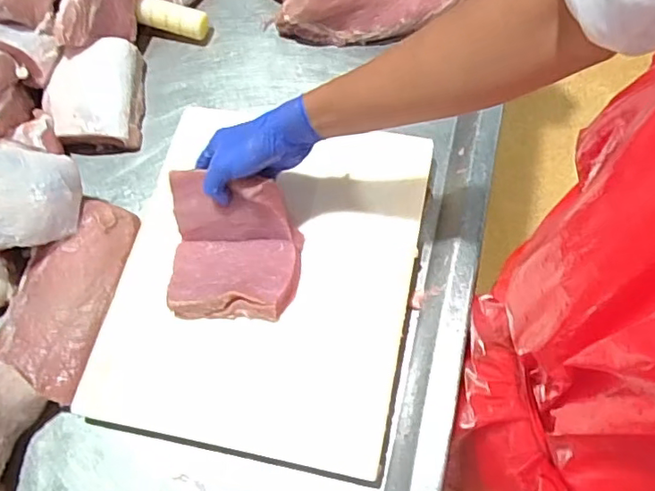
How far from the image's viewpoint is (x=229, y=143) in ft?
1.73

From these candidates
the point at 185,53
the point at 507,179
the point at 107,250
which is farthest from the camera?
the point at 507,179

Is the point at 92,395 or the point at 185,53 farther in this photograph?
the point at 185,53

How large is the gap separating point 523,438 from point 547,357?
13.4 centimetres

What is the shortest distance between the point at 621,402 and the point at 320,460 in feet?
1.04

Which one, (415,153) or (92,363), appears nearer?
(92,363)

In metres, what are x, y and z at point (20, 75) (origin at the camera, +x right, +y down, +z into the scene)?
(-0.372, -0.206, 0.676)

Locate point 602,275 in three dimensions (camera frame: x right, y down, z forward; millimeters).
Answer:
(132, 14, 268)

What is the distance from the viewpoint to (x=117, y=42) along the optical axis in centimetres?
70.7

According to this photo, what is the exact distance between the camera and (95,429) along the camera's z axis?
0.56 m

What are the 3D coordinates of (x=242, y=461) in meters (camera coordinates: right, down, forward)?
(-0.082, 0.210, 0.543)

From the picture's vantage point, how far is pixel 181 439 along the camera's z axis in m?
0.54

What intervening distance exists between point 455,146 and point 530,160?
2.994 feet

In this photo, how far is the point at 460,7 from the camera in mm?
392

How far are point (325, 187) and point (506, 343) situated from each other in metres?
0.27

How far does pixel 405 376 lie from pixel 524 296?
0.810 feet

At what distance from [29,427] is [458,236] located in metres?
0.48

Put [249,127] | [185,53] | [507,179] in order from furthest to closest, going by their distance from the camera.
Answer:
[507,179], [185,53], [249,127]

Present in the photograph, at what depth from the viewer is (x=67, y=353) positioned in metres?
0.56

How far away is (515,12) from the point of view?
1.248 ft

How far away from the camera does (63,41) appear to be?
0.68m

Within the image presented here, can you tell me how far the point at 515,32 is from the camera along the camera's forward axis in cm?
38.7

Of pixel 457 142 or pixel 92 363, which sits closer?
pixel 92 363
